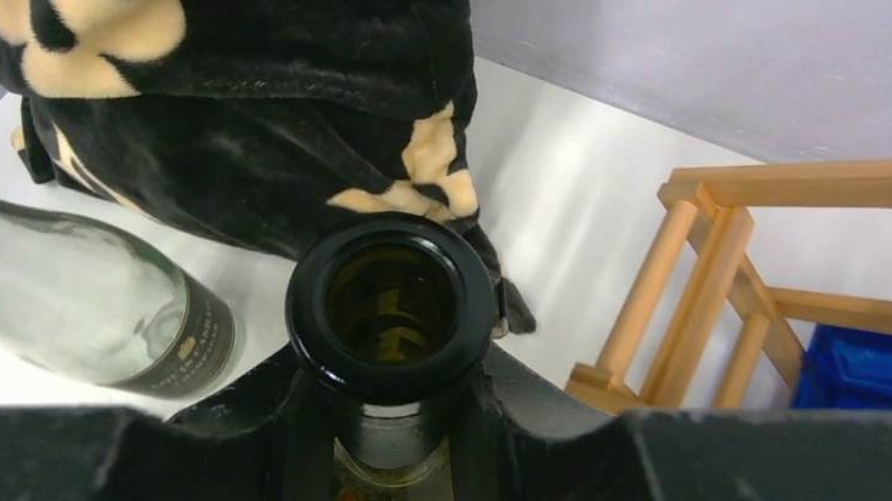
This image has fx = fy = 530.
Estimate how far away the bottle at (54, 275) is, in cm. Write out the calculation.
Actual span: about 7.2 cm
Endpoints: (28, 362), (73, 216)
Span in the image = sqrt((73 - 28)^2 + (362 - 216)^2) = 153 px
Distance = focal length * actual span / span in the image = 530 * 7.2 / 153 = 24.9 cm
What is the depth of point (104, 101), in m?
0.28
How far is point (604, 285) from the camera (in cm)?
40.1
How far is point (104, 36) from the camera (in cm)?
20.9
